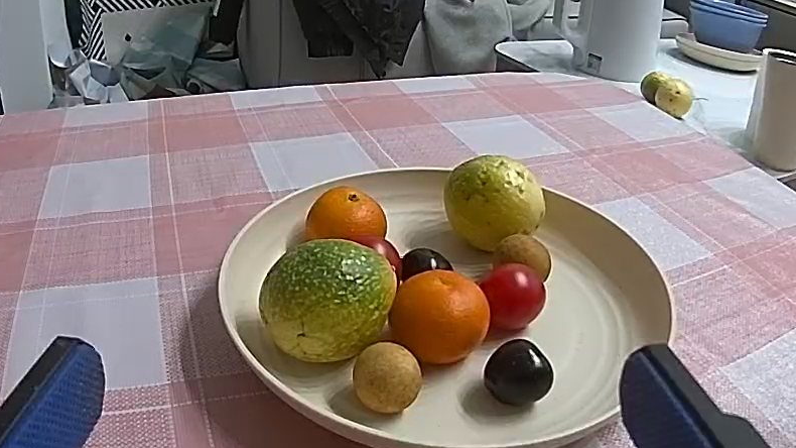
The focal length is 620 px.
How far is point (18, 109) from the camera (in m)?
1.59
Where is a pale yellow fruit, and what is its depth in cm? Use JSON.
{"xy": [676, 97], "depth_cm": 93.2}
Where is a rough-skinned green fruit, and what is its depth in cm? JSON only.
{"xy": [328, 294], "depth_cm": 26.2}
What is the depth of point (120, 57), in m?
2.02
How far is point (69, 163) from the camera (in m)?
0.49
